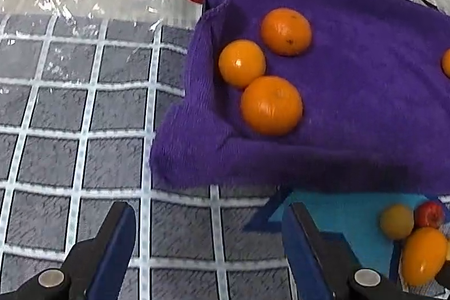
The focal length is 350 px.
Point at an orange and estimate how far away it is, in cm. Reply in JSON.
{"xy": [270, 102], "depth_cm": 21.3}
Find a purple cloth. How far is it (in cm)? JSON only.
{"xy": [384, 122], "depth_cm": 25.8}
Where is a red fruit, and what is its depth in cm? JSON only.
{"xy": [428, 215], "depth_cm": 20.1}
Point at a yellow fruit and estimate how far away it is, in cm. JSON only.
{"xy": [396, 220], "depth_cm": 19.6}
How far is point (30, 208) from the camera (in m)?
0.18
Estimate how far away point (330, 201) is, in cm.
21.6
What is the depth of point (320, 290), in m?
0.08
